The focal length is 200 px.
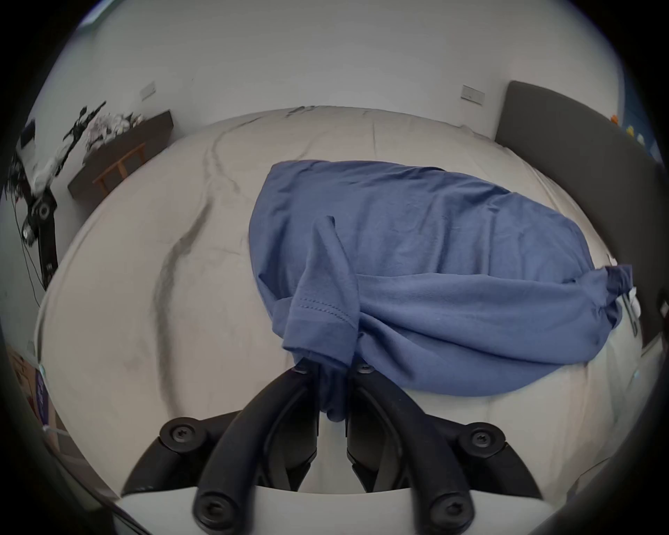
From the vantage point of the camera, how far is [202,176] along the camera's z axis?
1.082ft

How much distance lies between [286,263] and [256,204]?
0.114 meters

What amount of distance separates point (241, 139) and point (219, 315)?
584 millimetres

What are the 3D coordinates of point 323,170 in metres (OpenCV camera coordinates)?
(-0.019, -0.154, 0.288)

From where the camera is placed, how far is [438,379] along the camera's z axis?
0.114 meters

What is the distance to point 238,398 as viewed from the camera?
0.111 m

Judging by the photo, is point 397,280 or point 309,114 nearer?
point 397,280

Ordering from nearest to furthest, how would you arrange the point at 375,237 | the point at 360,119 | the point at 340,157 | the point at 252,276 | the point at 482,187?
the point at 252,276, the point at 375,237, the point at 482,187, the point at 340,157, the point at 360,119

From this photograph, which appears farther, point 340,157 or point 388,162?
point 340,157

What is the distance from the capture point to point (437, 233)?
0.198 metres

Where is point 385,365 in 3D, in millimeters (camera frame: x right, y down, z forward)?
(34, 67, 123)

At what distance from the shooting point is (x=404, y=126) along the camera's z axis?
0.605 metres

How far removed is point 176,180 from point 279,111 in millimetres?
786

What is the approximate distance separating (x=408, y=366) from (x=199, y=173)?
49.9 cm

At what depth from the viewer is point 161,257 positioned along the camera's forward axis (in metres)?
0.190

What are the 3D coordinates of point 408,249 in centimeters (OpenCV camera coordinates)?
(7.2, -1.9, 18.7)

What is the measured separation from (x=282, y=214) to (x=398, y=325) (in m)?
0.175

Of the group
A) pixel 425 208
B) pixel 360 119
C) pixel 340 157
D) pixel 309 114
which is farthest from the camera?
pixel 309 114

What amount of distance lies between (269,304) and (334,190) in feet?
0.577

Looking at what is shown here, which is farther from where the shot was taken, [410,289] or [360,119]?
[360,119]

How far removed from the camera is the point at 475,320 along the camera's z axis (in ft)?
0.437

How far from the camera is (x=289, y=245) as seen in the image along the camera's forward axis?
0.649ft

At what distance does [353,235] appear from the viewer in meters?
0.200
